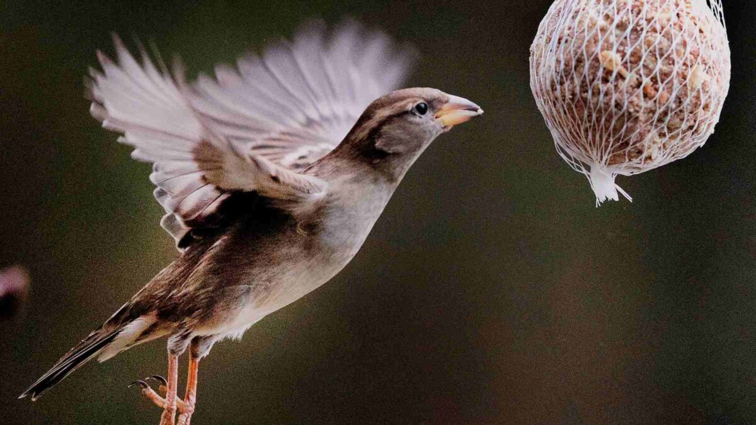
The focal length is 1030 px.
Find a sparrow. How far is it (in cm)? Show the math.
Location: (254, 184)
Endpoints: (39, 395), (387, 40)
Span in pixels = √((387 - 39)² + (395 - 40)²) = 497 px
Real span ≈ 13.6 cm
Depth = focal length · real span / span in pixels = 1030 · 13.6 / 497 = 28.2 cm
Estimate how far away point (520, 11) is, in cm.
31.8
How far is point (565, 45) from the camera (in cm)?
26.7
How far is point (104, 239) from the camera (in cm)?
27.9
